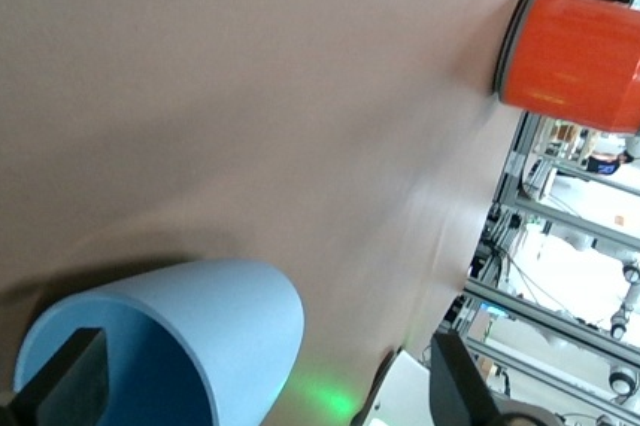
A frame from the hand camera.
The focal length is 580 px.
How far should the hand move laterally to line up with the cup near (x=215, y=358) (cm)? -> Left: 1.8 centimeters.
How much approach distance remains between the fingertips and the cup near (x=215, y=358) (cm)? -> 1.7 centimeters.
